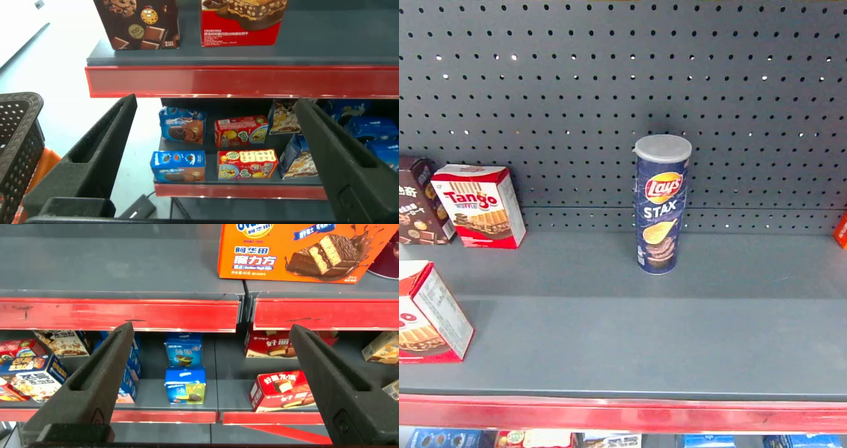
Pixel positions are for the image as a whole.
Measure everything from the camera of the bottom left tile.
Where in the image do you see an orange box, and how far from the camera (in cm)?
(293, 252), 22.6 cm

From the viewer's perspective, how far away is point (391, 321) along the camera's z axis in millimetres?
248

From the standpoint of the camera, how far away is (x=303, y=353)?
0.354 ft

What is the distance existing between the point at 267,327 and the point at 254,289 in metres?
0.05

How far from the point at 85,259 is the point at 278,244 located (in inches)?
10.46

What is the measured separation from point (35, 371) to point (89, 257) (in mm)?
335

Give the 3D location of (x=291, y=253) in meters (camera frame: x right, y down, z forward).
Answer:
(0.104, -0.093, 0.227)

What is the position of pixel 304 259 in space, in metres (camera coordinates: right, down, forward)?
(0.122, -0.087, 0.232)

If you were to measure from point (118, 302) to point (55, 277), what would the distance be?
0.11 m

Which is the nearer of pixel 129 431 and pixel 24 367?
pixel 24 367

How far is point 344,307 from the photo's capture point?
0.24m

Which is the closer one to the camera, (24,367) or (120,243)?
(120,243)

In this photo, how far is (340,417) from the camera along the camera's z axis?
0.261ft

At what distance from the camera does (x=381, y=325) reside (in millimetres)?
250

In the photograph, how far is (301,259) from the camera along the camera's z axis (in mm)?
232

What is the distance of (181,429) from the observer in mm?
730

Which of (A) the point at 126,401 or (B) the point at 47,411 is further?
(A) the point at 126,401

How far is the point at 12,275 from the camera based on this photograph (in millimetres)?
271
